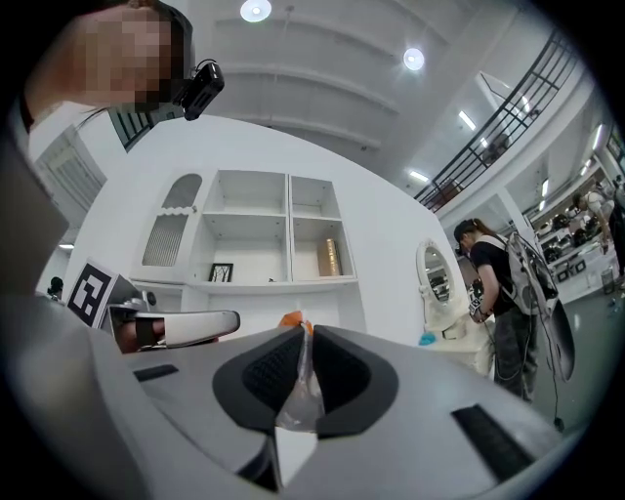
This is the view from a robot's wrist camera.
**Could you figure out which of the spot at (366, 125) and the spot at (354, 283) is farther away?**
the spot at (366, 125)

**Which one is closer to the lens, the spot at (317, 244) or the spot at (235, 284), in this image?**
the spot at (235, 284)

**Distance of the spot at (354, 283) relative to the spot at (235, 163), in centimeters?**
around 123.9 cm

**distance the spot at (317, 244) and the spot at (403, 156)
Use centimeters.**
around 532.9 cm

**I need to know which of the spot at (403, 156) and the spot at (235, 163) is farther from the camera.**
the spot at (403, 156)

